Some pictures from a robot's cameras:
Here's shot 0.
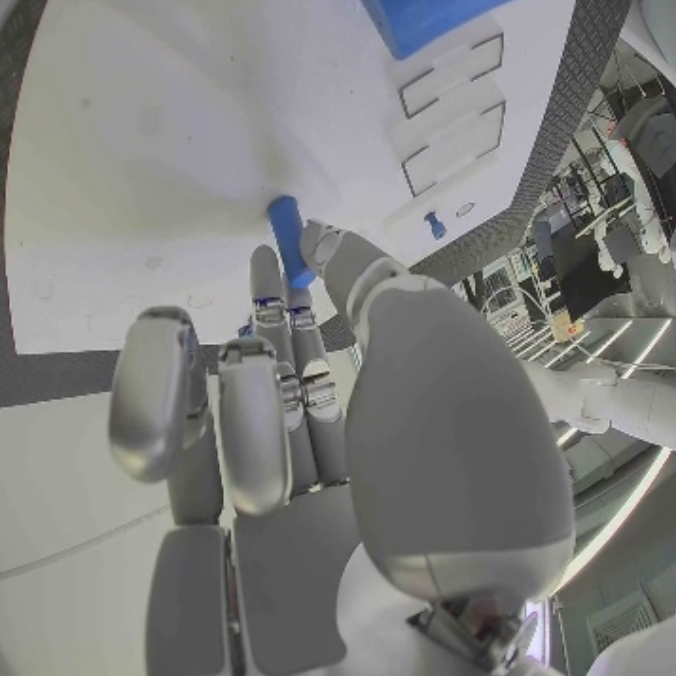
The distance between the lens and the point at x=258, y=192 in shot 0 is 13 cm.
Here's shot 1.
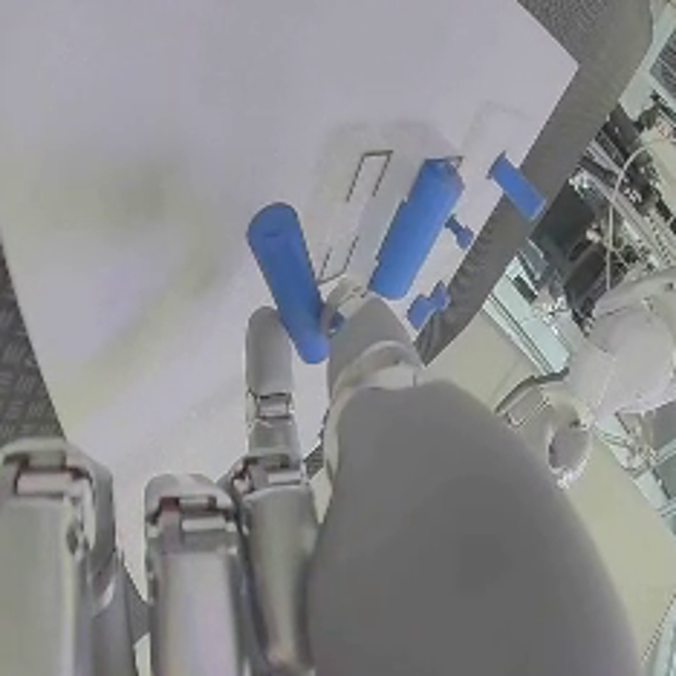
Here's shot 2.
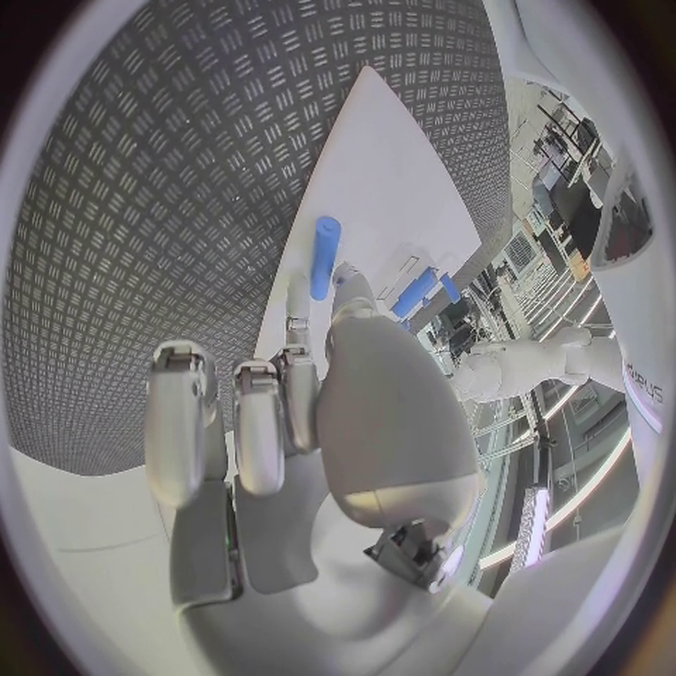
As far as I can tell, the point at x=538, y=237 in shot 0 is 146 cm from the camera.
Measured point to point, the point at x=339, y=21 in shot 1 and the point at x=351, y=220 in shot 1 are 7 cm apart.
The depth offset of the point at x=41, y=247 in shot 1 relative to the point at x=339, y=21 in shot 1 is -3 cm.
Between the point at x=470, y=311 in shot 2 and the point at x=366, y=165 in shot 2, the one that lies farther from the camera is the point at x=470, y=311 in shot 2.
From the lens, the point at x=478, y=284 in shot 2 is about 70 cm away.
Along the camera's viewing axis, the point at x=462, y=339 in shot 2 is 146 cm out.
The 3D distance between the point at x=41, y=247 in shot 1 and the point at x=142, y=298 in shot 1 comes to 4 cm.
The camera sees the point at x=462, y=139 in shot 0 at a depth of 12 cm.
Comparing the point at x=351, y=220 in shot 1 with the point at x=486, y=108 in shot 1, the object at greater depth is the point at x=486, y=108 in shot 1.
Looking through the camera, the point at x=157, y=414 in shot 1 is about 16 cm away.
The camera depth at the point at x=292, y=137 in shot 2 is 6 cm.
